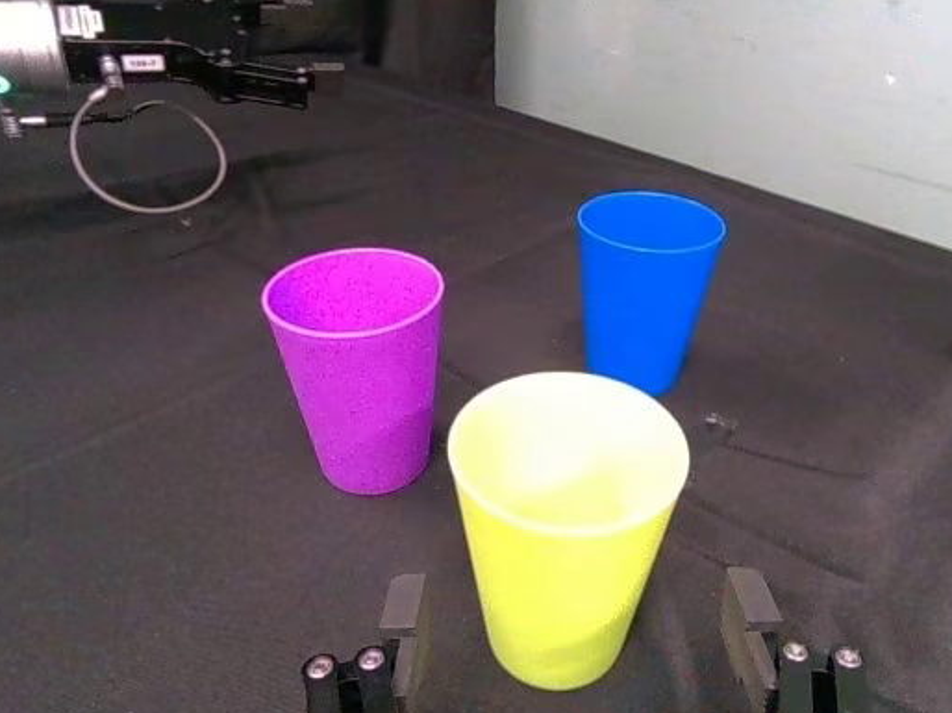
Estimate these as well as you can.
What is the longest measurement of the purple cup at (350, 313)?
94 millimeters

Measured side to side, is the yellow-green cup at (569, 463) larger than 70 millimeters? True or false?
false

Let me know the length of the yellow-green cup at (569, 463).
91 millimeters

Planning a pinch grasp on the purple cup at (350, 313): how wide is it?
52 millimeters

Depth reading at the purple cup at (350, 313)?
294 millimeters

Can you measure the purple cup at (350, 313) to the blue cup at (643, 337)?
125 millimeters

